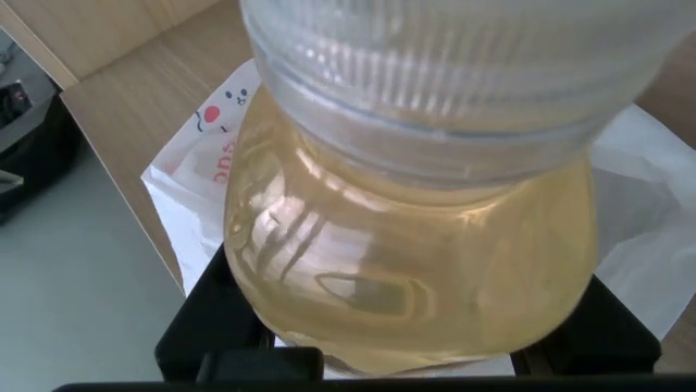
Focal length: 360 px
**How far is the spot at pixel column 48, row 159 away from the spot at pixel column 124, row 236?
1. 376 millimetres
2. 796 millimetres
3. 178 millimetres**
1

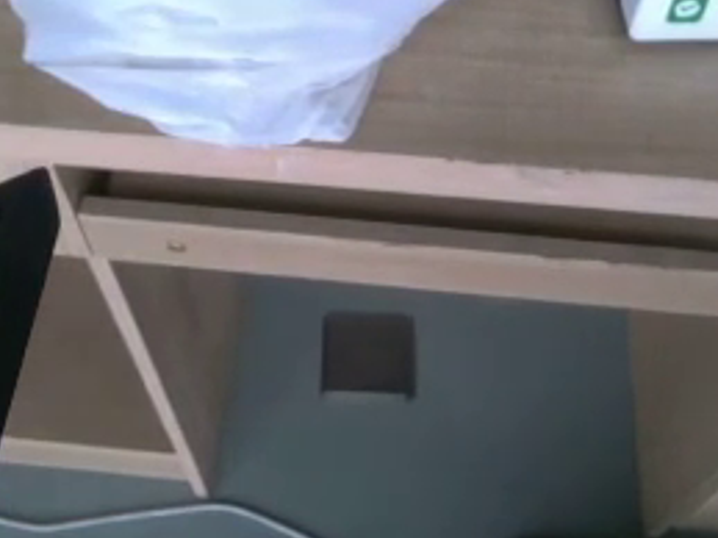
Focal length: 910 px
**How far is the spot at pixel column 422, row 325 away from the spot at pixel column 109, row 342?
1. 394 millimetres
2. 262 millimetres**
1

